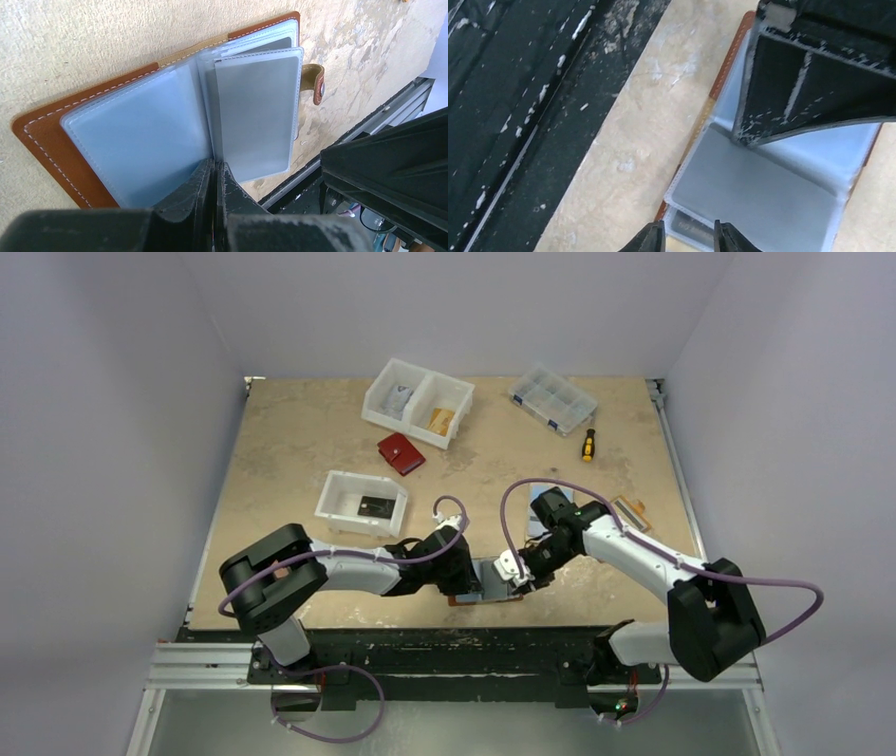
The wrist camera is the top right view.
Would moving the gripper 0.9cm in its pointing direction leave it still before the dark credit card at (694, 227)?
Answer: Yes.
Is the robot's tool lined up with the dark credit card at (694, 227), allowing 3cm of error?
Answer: No.
